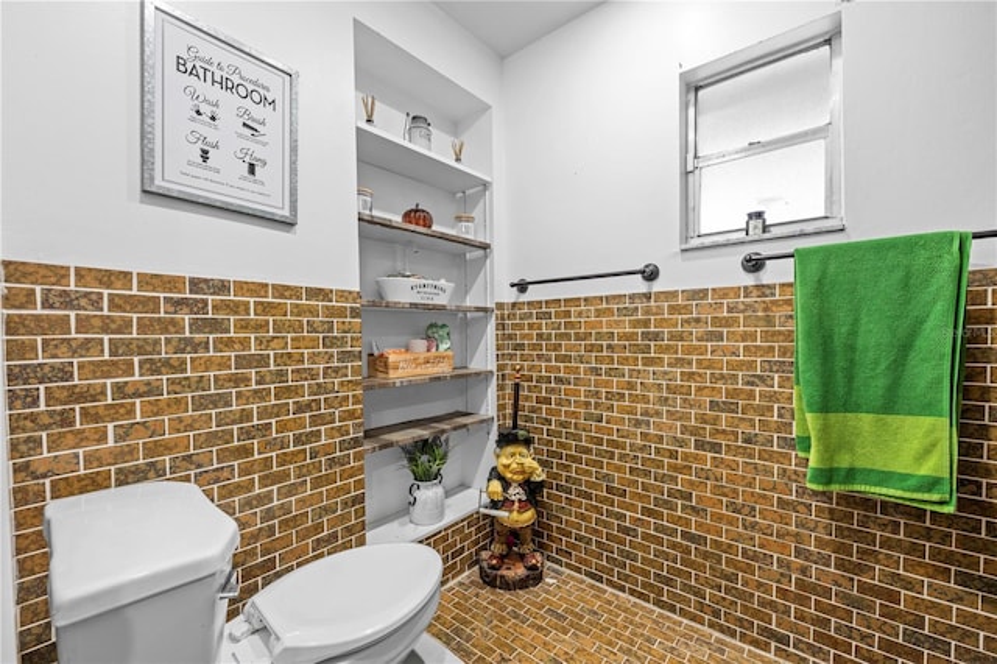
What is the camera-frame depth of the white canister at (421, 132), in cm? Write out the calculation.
Edges: (420, 115), (420, 147)
Real size across the line of sight ≈ 15.4 cm
Size in the image = 147 - 115 = 32 px
Focal length ≈ 420 px
Distance = focal length · real size / size in the image = 420 · 15.4 / 32 = 202.1 cm
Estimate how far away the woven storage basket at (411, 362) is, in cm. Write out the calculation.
Edges: (368, 365), (453, 362)
Real size across the line of sight ≈ 39.4 cm
Size in the image = √((453 - 368)² + (365 - 362)²) = 85 px
Distance = focal length · real size / size in the image = 420 · 39.4 / 85 = 194.7 cm
